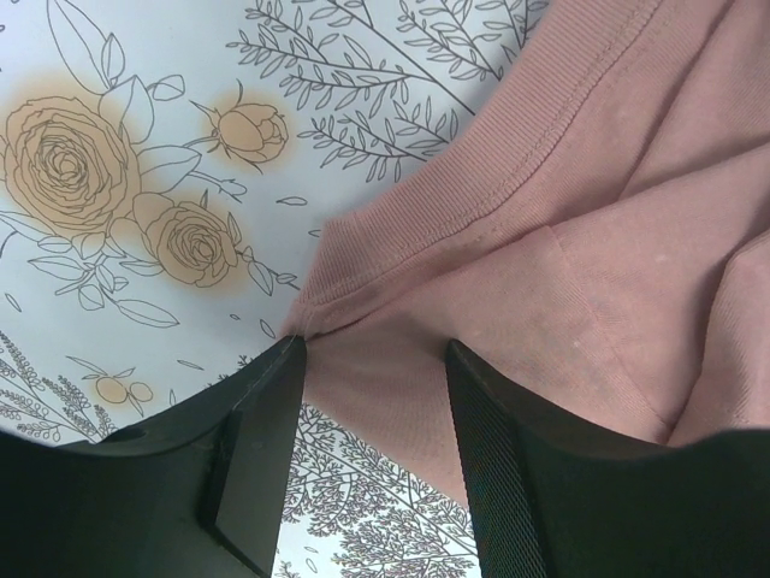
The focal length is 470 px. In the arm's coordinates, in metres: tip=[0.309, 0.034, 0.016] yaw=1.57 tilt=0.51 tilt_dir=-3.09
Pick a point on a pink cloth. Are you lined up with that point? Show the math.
Pink cloth: at (584, 240)
Spot straight below the gripper: (371, 349)
Error right in the picture ≈ 0.060 m
Error up in the picture ≈ 0.037 m
Picture right, in the arm's axes = (cos(yaw), sin(yaw)) = (cos(1.57), sin(1.57)) = (0.001, 1.000)
Picture up, in the arm's axes = (-sin(yaw), cos(yaw)) = (-1.000, 0.001)
Move = error right × picture right + error up × picture up = 0.060 × (0.001, 1.000) + 0.037 × (-1.000, 0.001) = (-0.037, 0.060) m
Target = tip + move = (0.309, 0.034) + (-0.037, 0.060) = (0.272, 0.094) m
Length of the move = √((-0.037)² + 0.060²) = 0.070 m
Lined up (within 0.02 m)? 0.070 ≥ 0.02, so no
